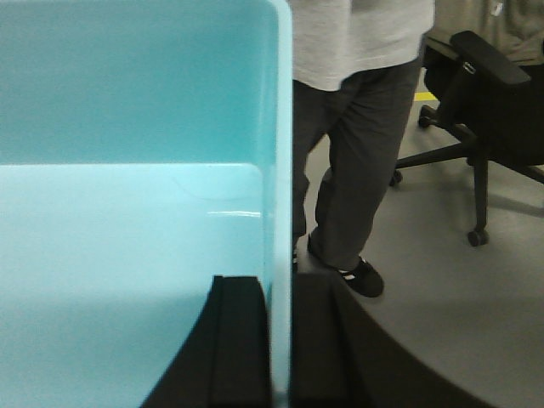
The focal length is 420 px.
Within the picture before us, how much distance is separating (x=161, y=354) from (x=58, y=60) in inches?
6.36

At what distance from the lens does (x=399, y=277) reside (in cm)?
130.2

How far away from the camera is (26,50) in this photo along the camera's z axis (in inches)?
8.19

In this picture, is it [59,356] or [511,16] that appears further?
[511,16]

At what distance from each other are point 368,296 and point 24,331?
1162 mm

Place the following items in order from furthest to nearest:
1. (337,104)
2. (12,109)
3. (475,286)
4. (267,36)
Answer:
(475,286)
(337,104)
(12,109)
(267,36)

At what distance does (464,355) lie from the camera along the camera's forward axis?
3.734ft

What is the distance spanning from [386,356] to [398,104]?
81.4 cm

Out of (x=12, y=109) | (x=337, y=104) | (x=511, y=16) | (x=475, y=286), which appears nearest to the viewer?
(x=12, y=109)

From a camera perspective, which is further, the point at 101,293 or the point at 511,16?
the point at 511,16

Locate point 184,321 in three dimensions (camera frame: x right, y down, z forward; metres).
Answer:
(-0.048, 0.072, 0.231)

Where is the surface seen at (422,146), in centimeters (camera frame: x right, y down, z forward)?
(61.0, -17.6, 171.7)

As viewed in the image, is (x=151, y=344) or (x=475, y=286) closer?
(x=151, y=344)

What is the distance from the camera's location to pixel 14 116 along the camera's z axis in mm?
237

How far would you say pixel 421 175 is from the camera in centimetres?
155.1

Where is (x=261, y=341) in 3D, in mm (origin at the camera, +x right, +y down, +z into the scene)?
(-2, 31, 85)

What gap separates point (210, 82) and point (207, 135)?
3.4 centimetres

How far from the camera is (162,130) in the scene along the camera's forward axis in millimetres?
248

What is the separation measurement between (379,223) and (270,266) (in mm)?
1390

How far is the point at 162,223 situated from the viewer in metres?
0.242

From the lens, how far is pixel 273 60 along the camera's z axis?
18.4cm

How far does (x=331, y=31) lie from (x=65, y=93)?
0.463 metres

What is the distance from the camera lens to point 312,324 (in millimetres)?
88
